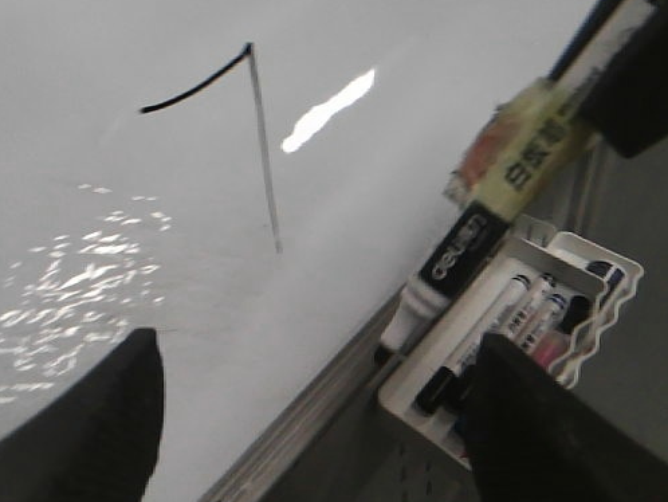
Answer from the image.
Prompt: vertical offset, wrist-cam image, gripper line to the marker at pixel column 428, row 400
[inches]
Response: 9.1 inches down

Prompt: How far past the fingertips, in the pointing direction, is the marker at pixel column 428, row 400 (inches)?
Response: 11.3 inches

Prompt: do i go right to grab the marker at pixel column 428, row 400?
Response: yes

